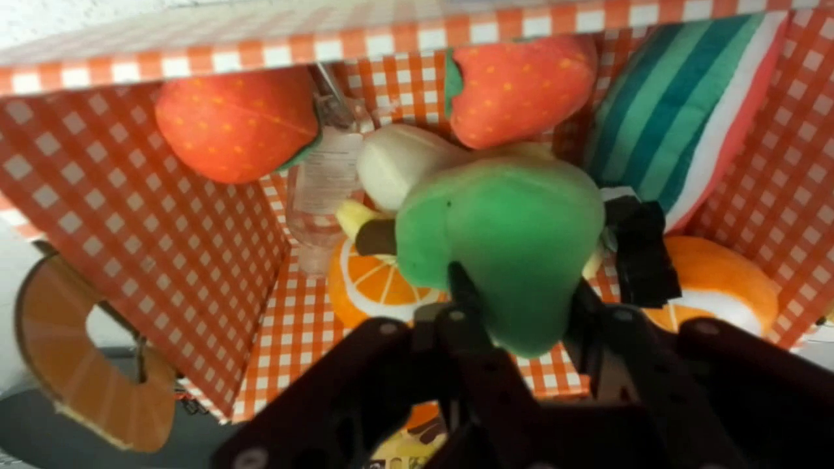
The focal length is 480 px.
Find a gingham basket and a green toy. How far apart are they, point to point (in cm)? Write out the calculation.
Gingham basket: at (162, 201), depth ≈ 18.4 cm
Green toy: at (501, 225), depth ≈ 15.0 cm
Gap in the image plane ≈ 12.5 cm
Depth gap = 18.4 - 15.0 = 3.4 cm
Distance = sqrt(gap in the image plane^2 + depth gap^2) = sqrt(12.5^2 + 3.4^2) = 13.0 cm
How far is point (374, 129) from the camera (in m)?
0.226
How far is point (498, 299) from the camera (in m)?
0.149
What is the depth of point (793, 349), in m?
0.199
